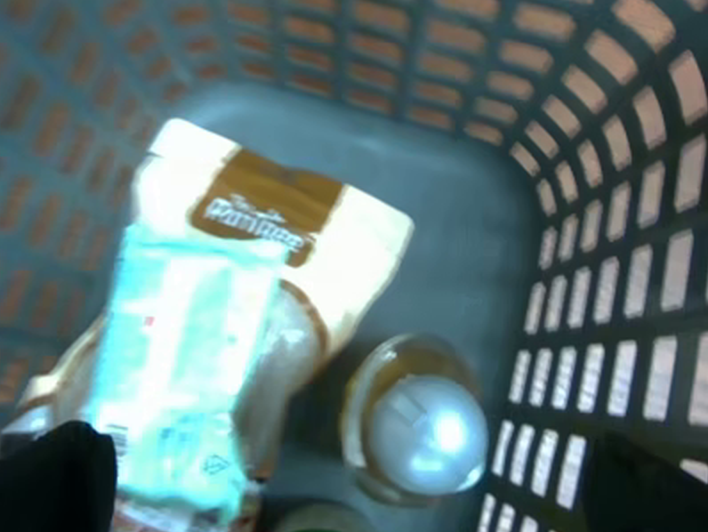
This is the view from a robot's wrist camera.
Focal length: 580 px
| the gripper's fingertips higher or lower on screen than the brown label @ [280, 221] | Lower |
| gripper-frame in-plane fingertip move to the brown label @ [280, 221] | Left 3 cm / down 5 cm |
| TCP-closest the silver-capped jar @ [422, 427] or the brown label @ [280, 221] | The silver-capped jar |
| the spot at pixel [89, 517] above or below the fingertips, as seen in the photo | Below |
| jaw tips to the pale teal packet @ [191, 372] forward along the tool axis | 14 cm |
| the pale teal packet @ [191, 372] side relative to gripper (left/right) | Left |
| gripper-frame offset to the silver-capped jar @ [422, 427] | Right 2 cm / down 4 cm / forward 5 cm |
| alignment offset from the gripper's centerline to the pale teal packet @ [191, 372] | Left 7 cm / down 9 cm |
